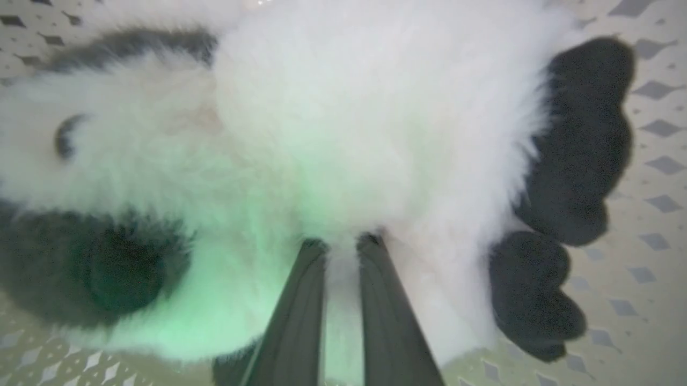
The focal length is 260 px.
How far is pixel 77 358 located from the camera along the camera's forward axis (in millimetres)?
128

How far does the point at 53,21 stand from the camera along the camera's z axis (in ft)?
0.35

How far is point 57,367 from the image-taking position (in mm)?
119

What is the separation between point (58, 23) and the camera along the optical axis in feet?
0.35
